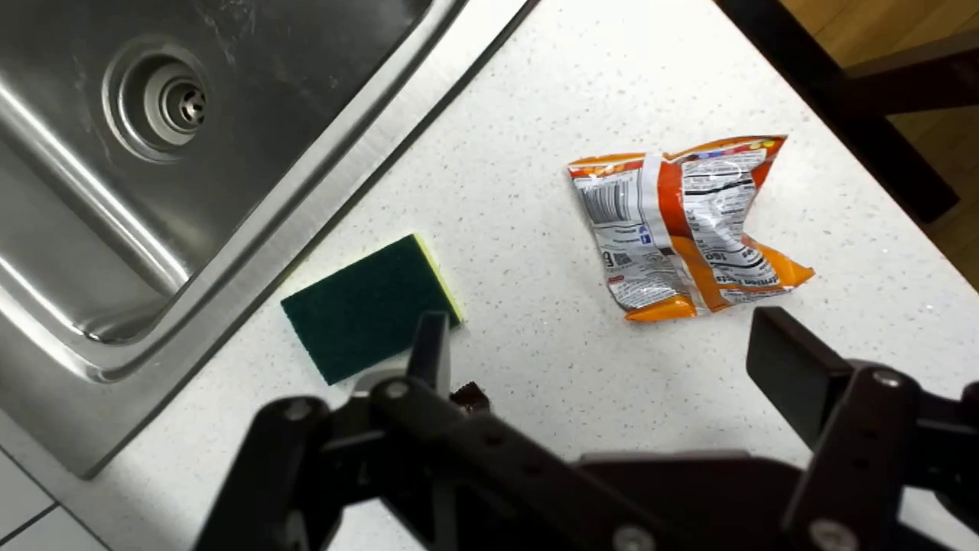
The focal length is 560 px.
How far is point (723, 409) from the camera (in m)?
0.381
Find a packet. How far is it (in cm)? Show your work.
Position in the image: (668, 203)
Edge pixels: (676, 154), (710, 311)
Size in pixels = √((710 - 676)² + (311 - 154)²) = 161 px
True size ≈ 10.1 cm
Depth = focal length × true size / size in pixels = 560 × 10.1 / 161 = 35.1 cm
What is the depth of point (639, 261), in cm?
35.1
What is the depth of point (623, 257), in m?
0.354
